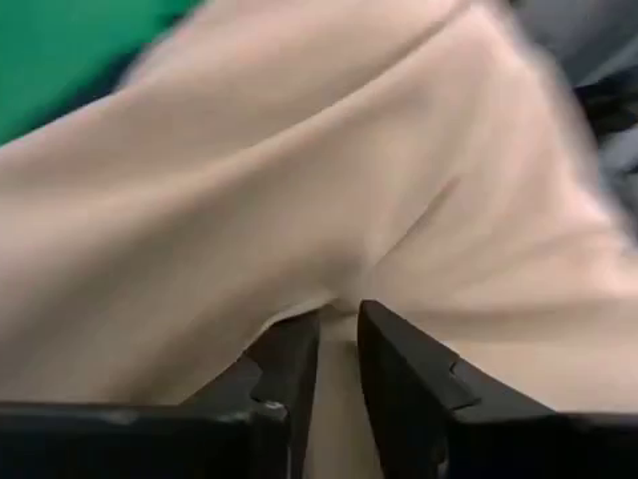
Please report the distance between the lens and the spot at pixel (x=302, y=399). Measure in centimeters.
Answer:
7.2
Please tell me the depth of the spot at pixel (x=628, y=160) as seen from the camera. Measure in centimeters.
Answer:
267.5
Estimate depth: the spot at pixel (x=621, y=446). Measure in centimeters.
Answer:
3.6
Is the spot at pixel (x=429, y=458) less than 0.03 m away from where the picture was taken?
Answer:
nope
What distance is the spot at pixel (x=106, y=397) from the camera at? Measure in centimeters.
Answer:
9.2
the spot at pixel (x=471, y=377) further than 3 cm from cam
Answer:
yep
